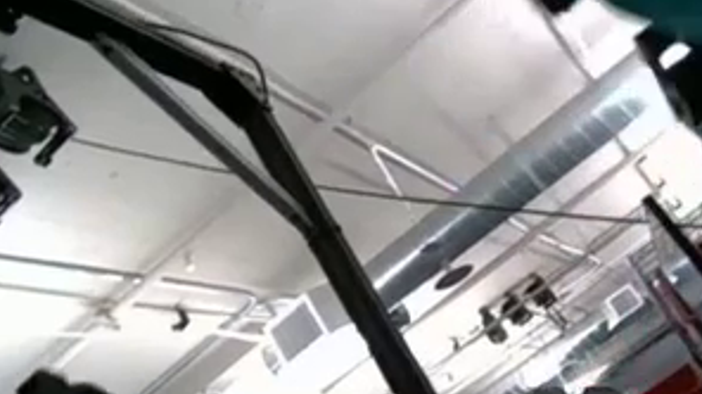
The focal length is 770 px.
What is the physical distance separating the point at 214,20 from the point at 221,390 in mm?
2476

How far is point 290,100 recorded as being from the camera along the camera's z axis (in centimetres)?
328.5

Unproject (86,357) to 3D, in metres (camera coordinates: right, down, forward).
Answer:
(-1.292, 0.807, 4.007)

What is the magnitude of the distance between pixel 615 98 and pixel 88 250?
252.9 cm

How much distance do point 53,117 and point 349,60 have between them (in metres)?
1.172

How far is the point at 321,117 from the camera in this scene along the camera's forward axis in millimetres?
3440

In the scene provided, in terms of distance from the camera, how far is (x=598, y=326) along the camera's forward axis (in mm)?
5178

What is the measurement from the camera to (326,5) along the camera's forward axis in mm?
2999

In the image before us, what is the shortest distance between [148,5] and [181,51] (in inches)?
71.40

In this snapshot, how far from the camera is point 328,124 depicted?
3492mm

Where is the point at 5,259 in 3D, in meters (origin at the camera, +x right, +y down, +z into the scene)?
(-1.328, 0.262, 3.265)

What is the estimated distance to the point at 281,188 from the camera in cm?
98.5

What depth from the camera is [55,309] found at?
3630 mm

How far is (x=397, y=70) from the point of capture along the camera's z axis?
3432 mm

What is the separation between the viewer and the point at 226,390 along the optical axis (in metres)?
4.576

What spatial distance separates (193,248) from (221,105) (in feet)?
9.245

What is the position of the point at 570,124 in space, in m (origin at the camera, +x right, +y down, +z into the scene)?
(1.109, -0.370, 3.808)

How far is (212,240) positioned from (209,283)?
0.357m
